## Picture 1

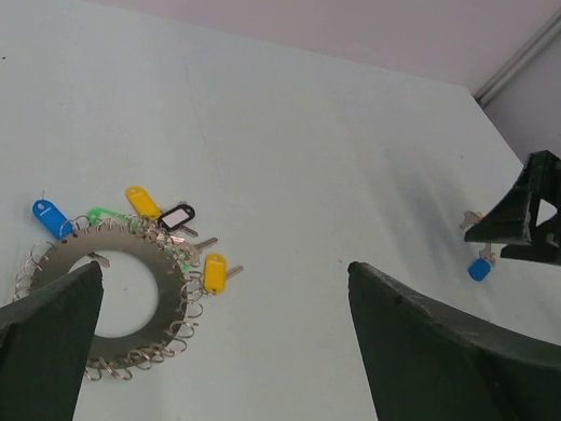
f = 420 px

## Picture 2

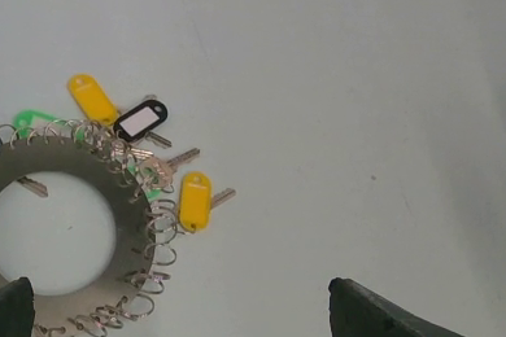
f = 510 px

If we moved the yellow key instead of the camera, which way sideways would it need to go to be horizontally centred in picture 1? right
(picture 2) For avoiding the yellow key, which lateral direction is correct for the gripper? right
